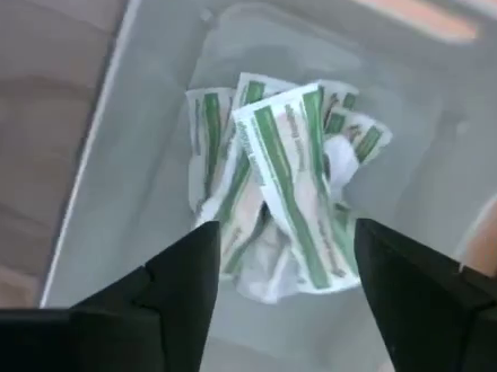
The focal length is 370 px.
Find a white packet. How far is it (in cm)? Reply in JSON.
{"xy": [210, 100], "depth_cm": 17.5}
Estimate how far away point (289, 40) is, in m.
0.175
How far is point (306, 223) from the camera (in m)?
0.147
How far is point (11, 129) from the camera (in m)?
0.189
